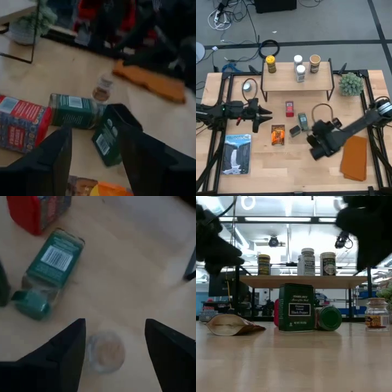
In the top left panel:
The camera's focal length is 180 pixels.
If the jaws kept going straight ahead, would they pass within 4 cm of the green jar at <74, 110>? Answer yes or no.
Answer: No
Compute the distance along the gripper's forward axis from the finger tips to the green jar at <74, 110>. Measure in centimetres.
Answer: Roughly 17.3 cm
